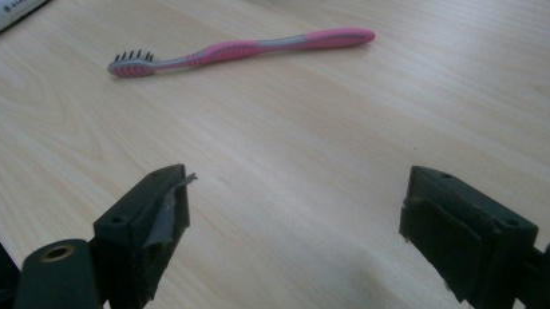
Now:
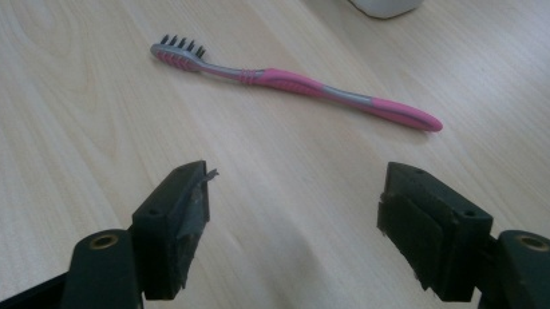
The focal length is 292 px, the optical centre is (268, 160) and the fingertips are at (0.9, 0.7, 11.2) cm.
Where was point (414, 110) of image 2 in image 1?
[341, 30]
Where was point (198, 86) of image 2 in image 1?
[157, 83]
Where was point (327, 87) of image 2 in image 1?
[262, 41]
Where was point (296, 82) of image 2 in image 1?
[234, 47]
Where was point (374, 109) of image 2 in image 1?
[308, 43]
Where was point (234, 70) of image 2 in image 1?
[180, 58]
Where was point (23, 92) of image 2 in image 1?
[16, 139]
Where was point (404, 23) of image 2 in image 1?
out of view
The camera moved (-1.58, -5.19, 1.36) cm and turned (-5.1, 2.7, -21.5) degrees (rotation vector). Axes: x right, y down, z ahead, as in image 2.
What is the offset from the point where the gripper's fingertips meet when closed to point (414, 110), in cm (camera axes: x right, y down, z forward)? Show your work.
In image 1: (341, 30)
Lens distortion: small
Without the rotation = (341, 30) rotated by (5.1, -2.7, 21.5) degrees = (378, 35)
Disparity in y = 35 − 110 = -75 px
Pixels from centre = 35 − 160 = -125 px
Depth = (focal length × move down − pixels from centre × move ahead) ÷ disparity = (292 × (-5.19) − (-125) × 1.36) ÷ (-75) = (-1515.48 − (-170)) ÷ (-75) = -1345.48 ÷ (-75) = 17.9 cm
Right of the camera = (x − centre x) × depth ÷ focal length = (414 − 268) × 17.9 ÷ 292 = 8.9 cm
Down from the camera = (y − centre y) × depth ÷ focal length = (110 − 160) × 17.9 ÷ 292 = -3.1 cm
Offset = (right, down, depth) − fingertips = (8.9, -3.1, 17.9) − (0.9, 0.7, 11.2) = (8.0, -3.8, 6.7) cm
If I closed now, would that point be between the fingertips? no
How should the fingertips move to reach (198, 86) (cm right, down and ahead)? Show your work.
In image 1: (157, 83)
Lens distortion: small
Without the rotation = (157, 83) rotated by (5.1, -2.7, 21.5) degrees = (180, 13)
Disparity in y = 13 − 86 = -73 px
Pixels from centre = 13 − 160 = -147 px
Depth = (focal length × move down − pixels from centre × move ahead) ÷ disparity = (292 × (-5.19) − (-147) × 1.36) ÷ (-73) = (-1515.48 − (-199.92)) ÷ (-73) = -1315.56 ÷ (-73) = 18.0 cm
Right of the camera = (x − centre x) × depth ÷ focal length = (198 − 268) × 18.0 ÷ 292 = -4.3 cm
Down from the camera = (y − centre y) × depth ÷ focal length = (86 − 160) × 18.0 ÷ 292 = -4.6 cm
Offset = (right, down, depth) − fingertips = (-4.3, -4.6, 18.0) − (0.9, 0.7, 11.2) = (-5.2, -5.3, 6.8) cm
If I closed now, would that point be between the fingertips? no
